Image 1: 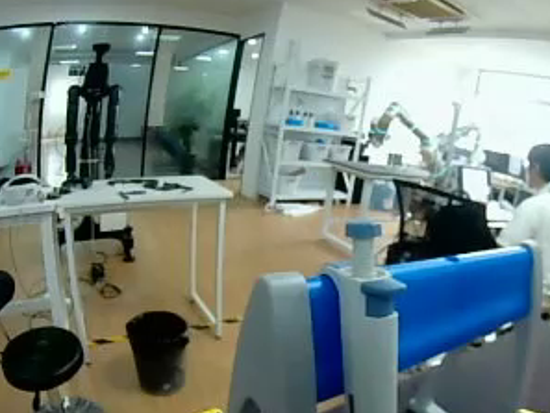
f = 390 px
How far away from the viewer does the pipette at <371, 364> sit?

Its depth is about 0.18 metres.

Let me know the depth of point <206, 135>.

Around 5.91 metres.

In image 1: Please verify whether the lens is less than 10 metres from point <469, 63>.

yes

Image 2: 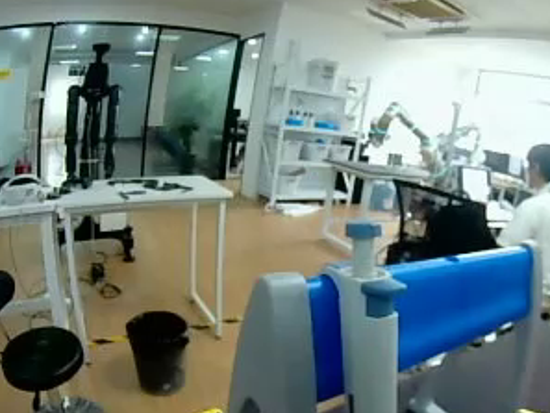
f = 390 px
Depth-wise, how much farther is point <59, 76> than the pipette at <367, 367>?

Around 4.56 metres deeper.

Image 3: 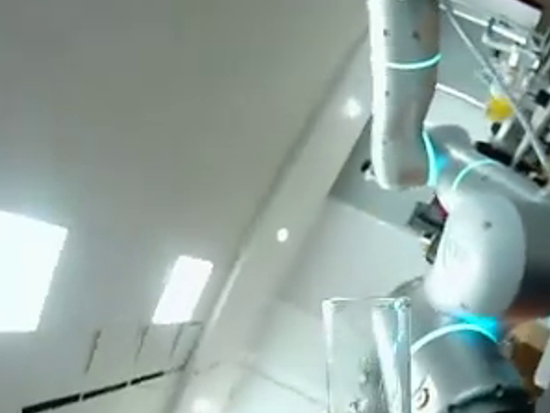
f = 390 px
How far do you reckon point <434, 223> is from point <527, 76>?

My estimate is 2.27 metres.

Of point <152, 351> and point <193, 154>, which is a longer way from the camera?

My answer is point <152, 351>.

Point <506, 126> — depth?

4.25 metres or so.

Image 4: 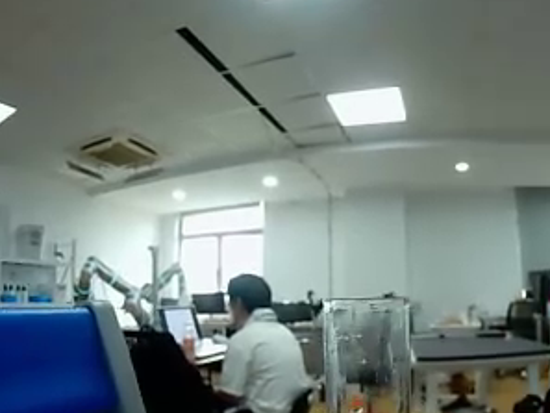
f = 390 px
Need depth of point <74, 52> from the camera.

Around 2.35 metres.

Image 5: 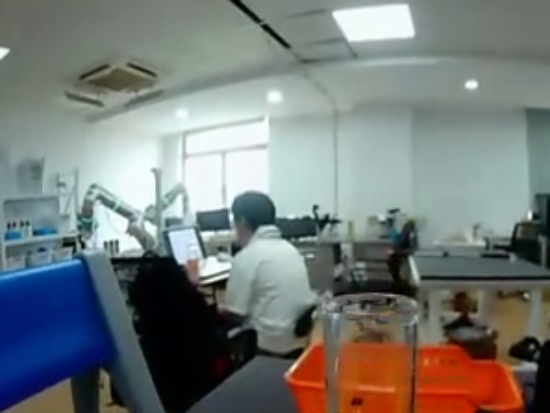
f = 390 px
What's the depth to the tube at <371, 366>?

Maybe 0.09 metres.

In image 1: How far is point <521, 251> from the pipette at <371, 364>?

They're about 0.23 metres apart.

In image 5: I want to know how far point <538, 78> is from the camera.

About 3.37 metres from the camera.

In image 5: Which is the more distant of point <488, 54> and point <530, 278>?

Point <488, 54> sits farther back.

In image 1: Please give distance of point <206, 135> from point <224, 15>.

About 1.85 metres, straight-line.

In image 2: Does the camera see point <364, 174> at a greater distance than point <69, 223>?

yes

